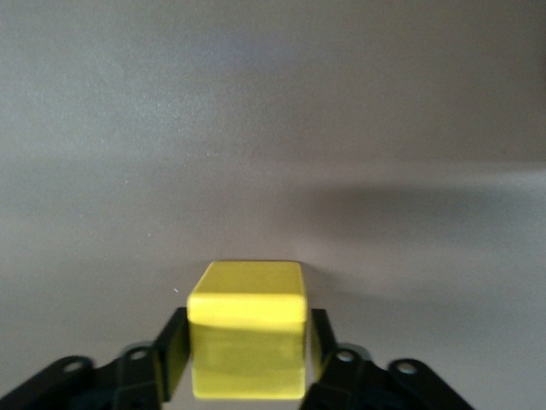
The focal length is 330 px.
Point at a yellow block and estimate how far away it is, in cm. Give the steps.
Position in the image: (247, 307)
Opposite edges: (190, 330), (304, 330)
Size in the image = 304 - 190 = 114 px
True size ≈ 4.7 cm
Depth = focal length * true size / size in the image = 330 * 4.7 / 114 = 13.6 cm
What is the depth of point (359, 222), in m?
0.180
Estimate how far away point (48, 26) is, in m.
0.167
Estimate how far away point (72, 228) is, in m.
0.183
